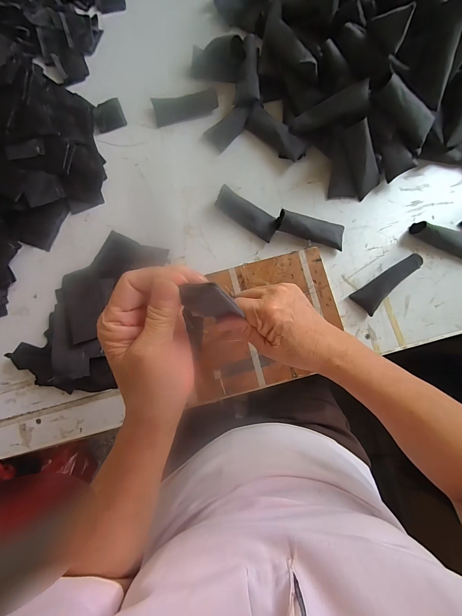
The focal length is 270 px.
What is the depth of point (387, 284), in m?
0.37
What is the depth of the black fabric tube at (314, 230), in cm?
40.1
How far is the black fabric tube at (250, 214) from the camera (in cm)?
40.9
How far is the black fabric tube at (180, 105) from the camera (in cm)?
44.4
